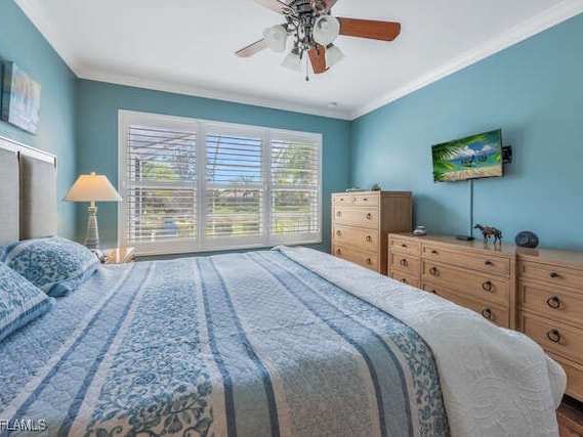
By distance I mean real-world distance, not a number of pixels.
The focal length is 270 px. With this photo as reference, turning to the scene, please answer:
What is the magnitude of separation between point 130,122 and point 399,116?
3.23 meters

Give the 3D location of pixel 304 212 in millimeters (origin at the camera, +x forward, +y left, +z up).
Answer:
(4190, -214, 94)

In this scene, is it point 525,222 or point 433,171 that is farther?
point 433,171

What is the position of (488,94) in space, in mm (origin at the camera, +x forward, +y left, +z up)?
(2432, -1804, 1134)

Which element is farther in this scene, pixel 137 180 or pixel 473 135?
pixel 137 180

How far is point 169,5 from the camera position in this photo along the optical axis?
2.03 metres

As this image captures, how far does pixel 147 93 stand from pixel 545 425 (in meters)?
4.10

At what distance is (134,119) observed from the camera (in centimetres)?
325

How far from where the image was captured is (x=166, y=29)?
232 centimetres

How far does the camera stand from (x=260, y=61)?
9.07ft

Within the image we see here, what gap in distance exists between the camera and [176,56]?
8.95 feet

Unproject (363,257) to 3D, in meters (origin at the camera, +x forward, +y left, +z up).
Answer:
(3.31, -0.88, -0.47)

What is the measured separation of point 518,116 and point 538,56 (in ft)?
1.45

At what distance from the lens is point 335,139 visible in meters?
4.30

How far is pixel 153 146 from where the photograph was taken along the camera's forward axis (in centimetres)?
335

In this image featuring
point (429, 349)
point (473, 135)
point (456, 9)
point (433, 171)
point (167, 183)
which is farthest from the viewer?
point (167, 183)

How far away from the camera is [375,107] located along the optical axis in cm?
382

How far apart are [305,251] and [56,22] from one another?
2.72 metres

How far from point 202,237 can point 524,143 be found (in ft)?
11.4

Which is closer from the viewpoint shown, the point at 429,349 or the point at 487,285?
the point at 429,349

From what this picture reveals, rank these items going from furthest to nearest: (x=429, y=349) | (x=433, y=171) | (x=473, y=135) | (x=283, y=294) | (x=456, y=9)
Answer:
(x=433, y=171)
(x=473, y=135)
(x=456, y=9)
(x=283, y=294)
(x=429, y=349)

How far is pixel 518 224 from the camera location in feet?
7.31

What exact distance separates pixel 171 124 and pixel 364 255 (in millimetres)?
2826
